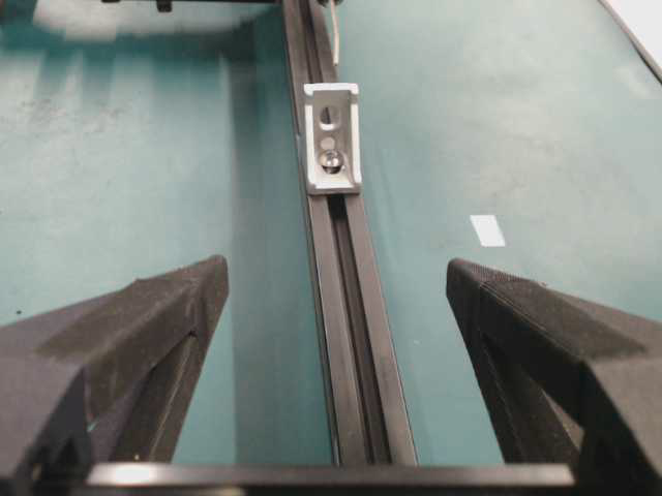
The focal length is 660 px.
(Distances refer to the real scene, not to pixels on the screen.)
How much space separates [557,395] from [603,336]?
1.1 centimetres

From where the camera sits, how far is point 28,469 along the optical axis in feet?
0.294

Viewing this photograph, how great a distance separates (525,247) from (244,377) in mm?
127

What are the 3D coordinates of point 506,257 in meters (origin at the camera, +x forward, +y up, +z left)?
(0.263, -0.006, -0.074)

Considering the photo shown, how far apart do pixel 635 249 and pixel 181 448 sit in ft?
0.641

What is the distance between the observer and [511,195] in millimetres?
288

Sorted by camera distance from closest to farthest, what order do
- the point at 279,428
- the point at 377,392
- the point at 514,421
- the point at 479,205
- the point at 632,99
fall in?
1. the point at 514,421
2. the point at 377,392
3. the point at 279,428
4. the point at 479,205
5. the point at 632,99

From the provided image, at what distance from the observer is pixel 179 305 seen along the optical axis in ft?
0.420

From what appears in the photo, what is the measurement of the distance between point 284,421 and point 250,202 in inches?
3.95

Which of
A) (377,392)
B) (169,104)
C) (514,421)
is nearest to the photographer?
(514,421)

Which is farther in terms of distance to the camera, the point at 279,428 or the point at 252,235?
the point at 252,235

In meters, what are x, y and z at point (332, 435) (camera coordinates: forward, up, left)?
(0.175, -0.051, -0.003)

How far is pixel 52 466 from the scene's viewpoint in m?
0.096

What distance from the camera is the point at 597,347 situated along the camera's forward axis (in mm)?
96

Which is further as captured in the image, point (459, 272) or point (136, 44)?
point (136, 44)

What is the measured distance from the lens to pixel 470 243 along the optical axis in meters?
0.267

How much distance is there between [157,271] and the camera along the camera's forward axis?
9.68 inches

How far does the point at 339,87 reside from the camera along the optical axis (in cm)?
22.6

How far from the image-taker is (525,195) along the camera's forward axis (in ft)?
0.948

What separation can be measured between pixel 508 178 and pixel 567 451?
194 millimetres

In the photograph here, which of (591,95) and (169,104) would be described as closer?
(169,104)

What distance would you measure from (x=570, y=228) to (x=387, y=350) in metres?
0.131

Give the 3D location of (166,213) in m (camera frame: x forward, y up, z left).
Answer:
(0.267, 0.012, 0.063)
